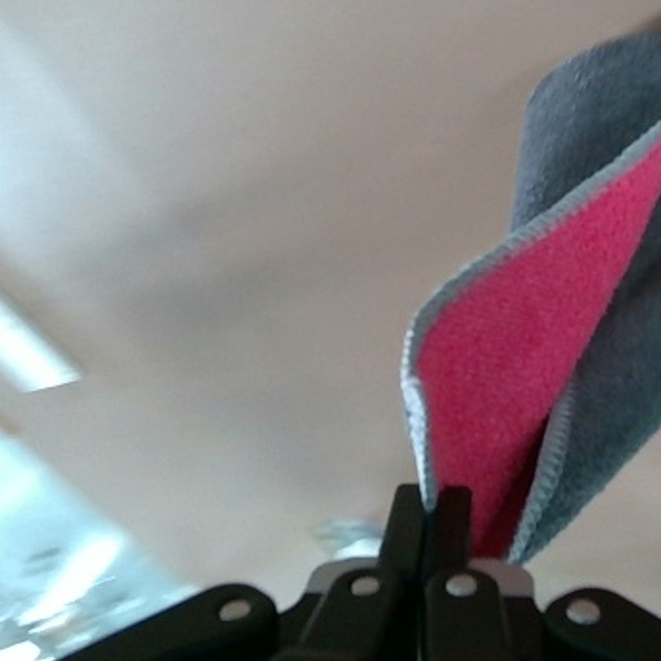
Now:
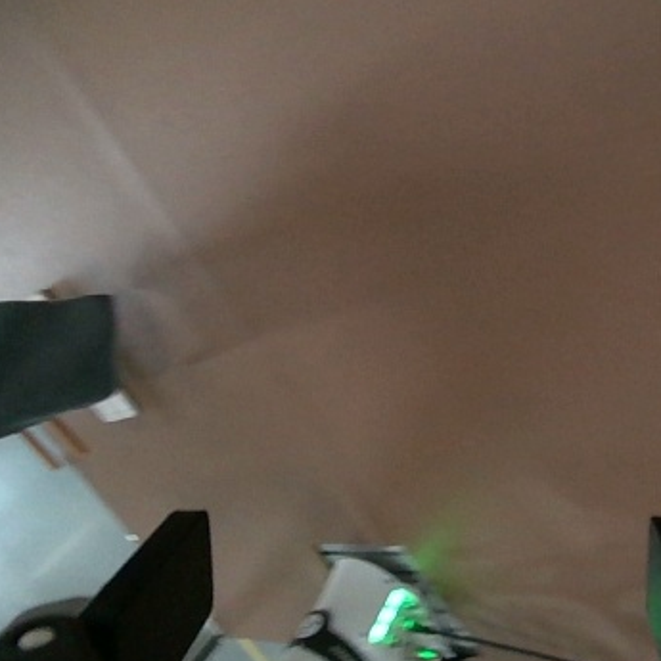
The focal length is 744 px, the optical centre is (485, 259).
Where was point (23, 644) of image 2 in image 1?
on the gripper
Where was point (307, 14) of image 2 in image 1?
out of view
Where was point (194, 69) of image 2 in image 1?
out of view
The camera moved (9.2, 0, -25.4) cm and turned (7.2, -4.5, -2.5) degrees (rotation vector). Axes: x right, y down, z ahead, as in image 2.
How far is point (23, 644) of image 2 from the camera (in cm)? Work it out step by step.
In image 1: it moves with the camera, so can't triangulate
Depth: about 10.2 cm
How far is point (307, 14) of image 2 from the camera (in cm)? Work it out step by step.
In image 1: out of view, so can't triangulate
Depth: about 64.8 cm
